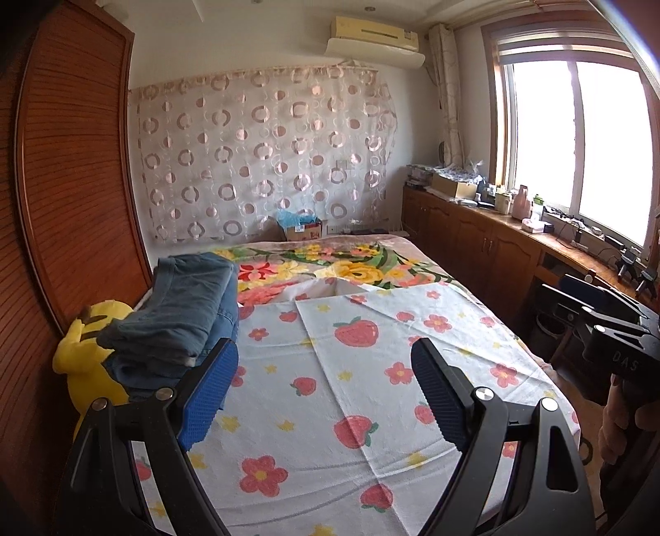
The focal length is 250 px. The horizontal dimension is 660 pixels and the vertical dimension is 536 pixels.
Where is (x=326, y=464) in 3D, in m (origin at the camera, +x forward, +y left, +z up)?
(0.219, -0.003, -0.198)

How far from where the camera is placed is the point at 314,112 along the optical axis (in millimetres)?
1692

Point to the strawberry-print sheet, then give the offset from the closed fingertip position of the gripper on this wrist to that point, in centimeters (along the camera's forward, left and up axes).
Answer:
(351, 371), offset (21.2, -3.9, -9.7)

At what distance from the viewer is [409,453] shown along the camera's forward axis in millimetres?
224

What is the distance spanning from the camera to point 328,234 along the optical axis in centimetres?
214.6

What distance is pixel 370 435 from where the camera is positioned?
0.251m

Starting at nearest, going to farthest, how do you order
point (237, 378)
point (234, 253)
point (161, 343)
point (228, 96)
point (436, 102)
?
1. point (161, 343)
2. point (237, 378)
3. point (234, 253)
4. point (228, 96)
5. point (436, 102)

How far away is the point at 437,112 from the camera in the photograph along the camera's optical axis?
5.958ft

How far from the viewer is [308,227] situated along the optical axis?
6.270ft

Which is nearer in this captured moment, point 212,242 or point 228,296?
point 228,296

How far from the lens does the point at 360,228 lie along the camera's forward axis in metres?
2.201

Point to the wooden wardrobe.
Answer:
(70, 186)

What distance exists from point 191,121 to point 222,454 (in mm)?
2102

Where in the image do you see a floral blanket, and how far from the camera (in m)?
(330, 264), 1.212 m

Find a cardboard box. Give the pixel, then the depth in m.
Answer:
[301, 229], 1.885 m

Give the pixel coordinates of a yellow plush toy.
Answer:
(89, 359)

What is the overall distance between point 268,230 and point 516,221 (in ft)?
6.083

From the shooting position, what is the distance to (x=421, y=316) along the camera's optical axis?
1.468 ft

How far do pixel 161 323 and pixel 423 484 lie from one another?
1.116 feet

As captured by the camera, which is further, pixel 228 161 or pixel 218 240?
pixel 218 240

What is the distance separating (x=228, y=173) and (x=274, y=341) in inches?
70.12

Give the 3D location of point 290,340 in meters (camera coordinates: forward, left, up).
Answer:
(0.400, 0.054, -0.101)
